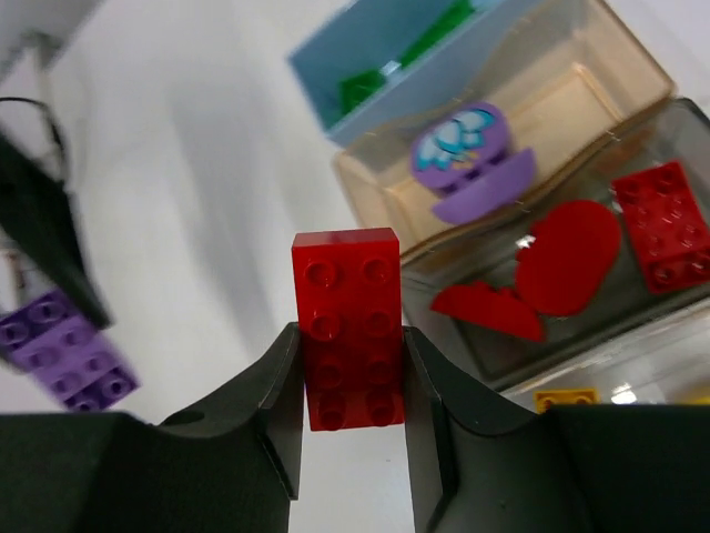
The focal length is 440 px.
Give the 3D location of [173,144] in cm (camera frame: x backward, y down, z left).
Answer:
(-45.0, -13.2, 19.6)

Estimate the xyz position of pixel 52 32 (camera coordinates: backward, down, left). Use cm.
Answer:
(-66.4, -36.7, 47.7)

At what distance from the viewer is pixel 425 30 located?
312 mm

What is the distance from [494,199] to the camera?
242 mm

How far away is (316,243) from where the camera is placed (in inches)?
5.06

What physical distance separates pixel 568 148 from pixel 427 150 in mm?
86

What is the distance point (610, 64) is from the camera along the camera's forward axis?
23.2 centimetres

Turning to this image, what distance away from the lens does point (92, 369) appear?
0.689ft

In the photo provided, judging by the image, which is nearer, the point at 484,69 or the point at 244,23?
the point at 484,69

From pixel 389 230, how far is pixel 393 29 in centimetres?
22.5

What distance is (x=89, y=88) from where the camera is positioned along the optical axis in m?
0.55

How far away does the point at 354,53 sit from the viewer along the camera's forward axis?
30.4 cm

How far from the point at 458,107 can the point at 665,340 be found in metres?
0.18

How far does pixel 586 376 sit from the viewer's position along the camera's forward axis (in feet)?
0.80

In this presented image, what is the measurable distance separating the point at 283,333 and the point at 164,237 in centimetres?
35.3

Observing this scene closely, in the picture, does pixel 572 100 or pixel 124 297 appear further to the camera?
pixel 124 297

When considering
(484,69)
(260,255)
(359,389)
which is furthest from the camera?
(260,255)

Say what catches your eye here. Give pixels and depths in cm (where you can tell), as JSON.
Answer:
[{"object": "blue bin", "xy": [344, 111]}, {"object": "dark grey bin", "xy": [632, 294], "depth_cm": 23.6}, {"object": "yellow brick", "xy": [566, 396]}, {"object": "red brick", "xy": [345, 300], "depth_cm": 13.1}, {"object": "clear bin", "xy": [655, 366]}, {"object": "tan bin", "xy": [383, 217], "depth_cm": 29.4}]
